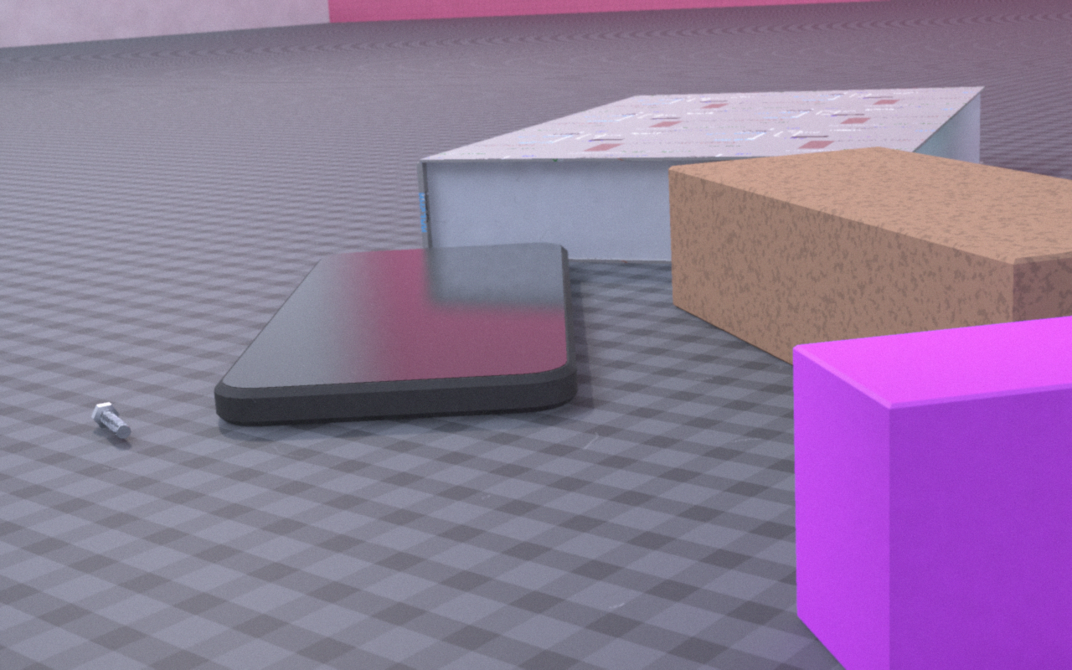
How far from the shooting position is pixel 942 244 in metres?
0.257

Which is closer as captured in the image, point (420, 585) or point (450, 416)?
point (420, 585)

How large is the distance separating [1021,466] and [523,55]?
167.2 cm

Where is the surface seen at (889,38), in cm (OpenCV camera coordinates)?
(41.5, -34.8, 171.0)

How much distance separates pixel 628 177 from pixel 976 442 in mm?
289

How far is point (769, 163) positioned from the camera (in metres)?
0.372

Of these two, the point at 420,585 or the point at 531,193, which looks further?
the point at 531,193

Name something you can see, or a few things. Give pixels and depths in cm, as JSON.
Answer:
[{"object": "phone", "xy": [412, 339], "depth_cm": 33.3}]

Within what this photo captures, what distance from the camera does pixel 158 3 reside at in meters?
4.214

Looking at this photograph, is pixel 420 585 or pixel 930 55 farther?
pixel 930 55

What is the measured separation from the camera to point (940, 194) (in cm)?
30.7

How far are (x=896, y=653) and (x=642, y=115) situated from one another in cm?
42.6

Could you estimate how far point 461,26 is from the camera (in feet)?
10.906

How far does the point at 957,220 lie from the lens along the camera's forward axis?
10.83 inches

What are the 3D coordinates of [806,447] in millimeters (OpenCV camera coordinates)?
(35, 14, 188)

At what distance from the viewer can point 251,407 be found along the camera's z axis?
11.74 inches

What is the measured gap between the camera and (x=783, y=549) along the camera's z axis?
0.221 metres

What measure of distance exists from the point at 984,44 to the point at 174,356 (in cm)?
126.8
